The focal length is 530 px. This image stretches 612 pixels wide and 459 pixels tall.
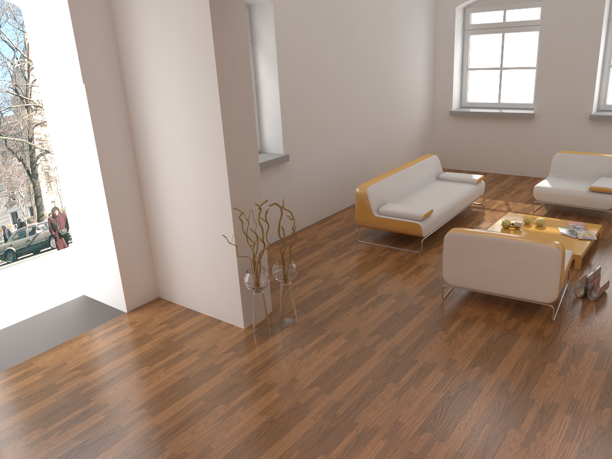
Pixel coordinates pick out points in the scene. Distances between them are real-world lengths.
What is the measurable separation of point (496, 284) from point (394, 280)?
1.05 meters

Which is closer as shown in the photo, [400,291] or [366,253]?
[400,291]

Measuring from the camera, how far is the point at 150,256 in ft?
16.0

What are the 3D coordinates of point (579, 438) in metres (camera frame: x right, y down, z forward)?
(1.54, 1.18, 2.99)

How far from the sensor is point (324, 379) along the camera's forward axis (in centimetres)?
365

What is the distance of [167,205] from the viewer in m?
4.52

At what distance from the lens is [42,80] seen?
4.46 m

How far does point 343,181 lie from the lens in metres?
7.23

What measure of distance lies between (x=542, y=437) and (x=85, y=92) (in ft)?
13.0

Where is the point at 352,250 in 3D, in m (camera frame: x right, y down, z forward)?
(0.52, 0.23, 5.86)

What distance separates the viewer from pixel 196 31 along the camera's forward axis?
3.69 metres

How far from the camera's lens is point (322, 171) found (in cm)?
680

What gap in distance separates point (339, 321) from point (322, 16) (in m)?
3.81

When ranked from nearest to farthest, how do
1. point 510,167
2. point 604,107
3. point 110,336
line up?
1. point 110,336
2. point 604,107
3. point 510,167

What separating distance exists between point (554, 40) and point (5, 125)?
7.27 meters

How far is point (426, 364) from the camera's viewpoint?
147 inches

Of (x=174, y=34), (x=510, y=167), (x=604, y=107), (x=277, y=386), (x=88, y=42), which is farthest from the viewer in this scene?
(x=510, y=167)

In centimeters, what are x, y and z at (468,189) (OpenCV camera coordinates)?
(204, -50, 665)

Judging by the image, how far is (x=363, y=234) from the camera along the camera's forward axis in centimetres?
633

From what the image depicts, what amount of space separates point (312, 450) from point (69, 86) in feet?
10.9

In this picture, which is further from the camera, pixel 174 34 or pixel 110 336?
pixel 110 336

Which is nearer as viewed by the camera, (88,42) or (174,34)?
(174,34)

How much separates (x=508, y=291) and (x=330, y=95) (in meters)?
3.51
